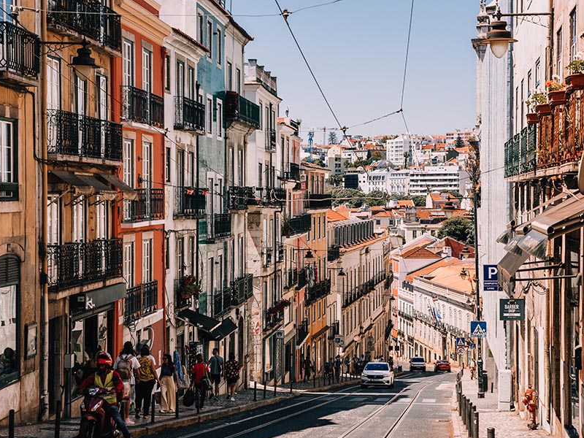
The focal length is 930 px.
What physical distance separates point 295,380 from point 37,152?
36.9m

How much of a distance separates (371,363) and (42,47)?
32.6 meters

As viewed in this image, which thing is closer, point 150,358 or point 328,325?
point 150,358

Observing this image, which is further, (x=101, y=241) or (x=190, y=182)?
(x=190, y=182)

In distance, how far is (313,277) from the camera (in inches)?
2359

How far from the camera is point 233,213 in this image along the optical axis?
37.9 meters

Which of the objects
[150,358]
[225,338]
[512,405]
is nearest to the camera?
[150,358]

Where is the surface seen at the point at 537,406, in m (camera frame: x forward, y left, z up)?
(23.87, -6.35, -4.84)

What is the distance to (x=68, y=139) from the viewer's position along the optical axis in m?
19.9

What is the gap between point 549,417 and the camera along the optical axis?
2094 cm

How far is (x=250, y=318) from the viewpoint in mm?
41416

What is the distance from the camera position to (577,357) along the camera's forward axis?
1674cm

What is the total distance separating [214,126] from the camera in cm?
3483

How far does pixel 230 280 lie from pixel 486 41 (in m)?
21.7

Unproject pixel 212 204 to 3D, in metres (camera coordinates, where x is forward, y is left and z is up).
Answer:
(34.50, 2.94, 0.53)

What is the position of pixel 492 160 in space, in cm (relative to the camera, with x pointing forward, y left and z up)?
(3916, -850, 249)

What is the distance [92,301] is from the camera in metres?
21.0

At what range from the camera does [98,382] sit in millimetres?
14273

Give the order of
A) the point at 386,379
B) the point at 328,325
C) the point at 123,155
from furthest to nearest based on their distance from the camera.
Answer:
the point at 328,325, the point at 386,379, the point at 123,155

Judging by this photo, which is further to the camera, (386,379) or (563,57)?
(386,379)

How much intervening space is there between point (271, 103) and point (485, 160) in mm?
11056

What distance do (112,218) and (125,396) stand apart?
7.78m

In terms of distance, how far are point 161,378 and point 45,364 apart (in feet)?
10.5
